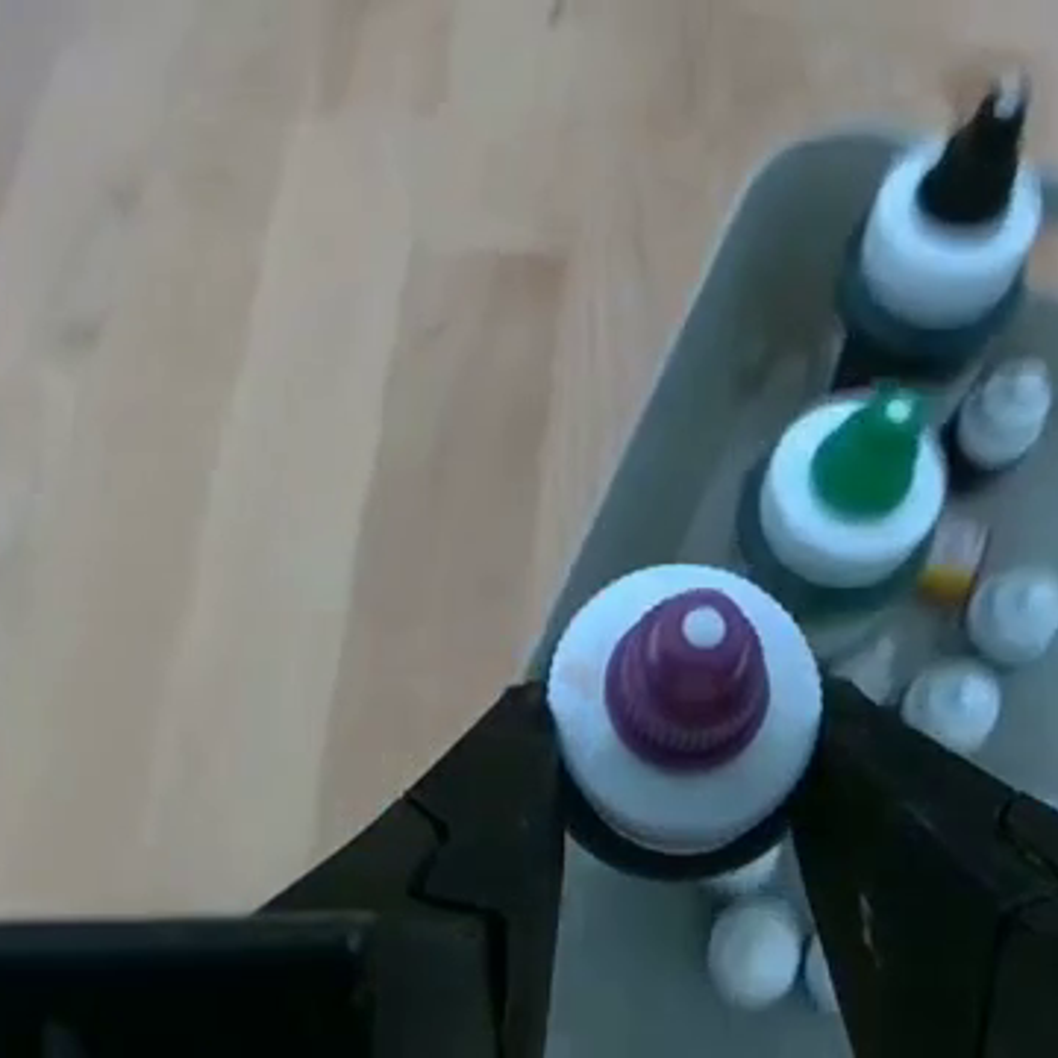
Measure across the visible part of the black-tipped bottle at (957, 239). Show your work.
True size ≈ 2.8 cm
Endpoints: (867, 214), (1025, 259)
Size in pixels = √((1025 − 867)² + (259 − 214)²) = 164 px
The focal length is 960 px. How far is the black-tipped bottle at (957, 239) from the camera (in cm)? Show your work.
Depth = focal length × true size / size in pixels = 960 × 2.8 / 164 = 16.4 cm
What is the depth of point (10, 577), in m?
0.269
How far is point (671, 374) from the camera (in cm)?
19.9
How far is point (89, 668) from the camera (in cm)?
25.9
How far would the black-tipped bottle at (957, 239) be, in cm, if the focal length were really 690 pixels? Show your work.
Depth = focal length × true size / size in pixels = 690 × 2.8 / 164 = 11.8 cm
